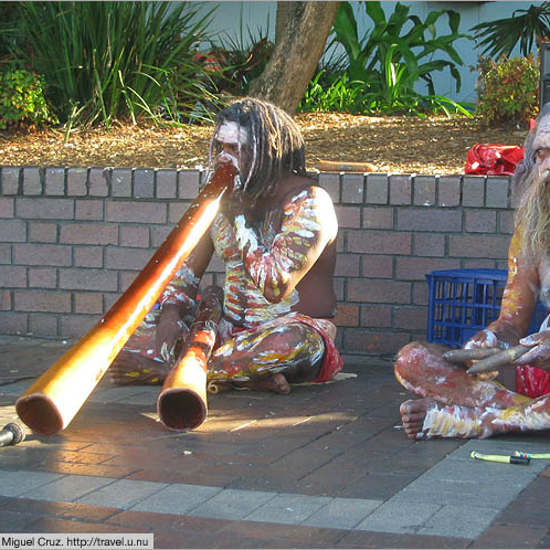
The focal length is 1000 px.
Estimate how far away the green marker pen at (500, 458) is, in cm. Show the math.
Edges: (470, 456), (530, 460)
Physical size parallel to the image plane ≈ 19.9 cm
Apparent size = sqrt((530 - 470)^2 + (460 - 456)^2) = 60 px
Distance = focal length * physical size / apparent size = 1000 * 19.9 / 60 = 331.7 cm
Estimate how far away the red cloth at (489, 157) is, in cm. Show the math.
Edges: (465, 156), (522, 159)
Physical size parallel to the image plane ≈ 31.3 cm
Apparent size = sqrt((522 - 465)^2 + (159 - 156)^2) = 57 px
Distance = focal length * physical size / apparent size = 1000 * 31.3 / 57 = 549.1 cm
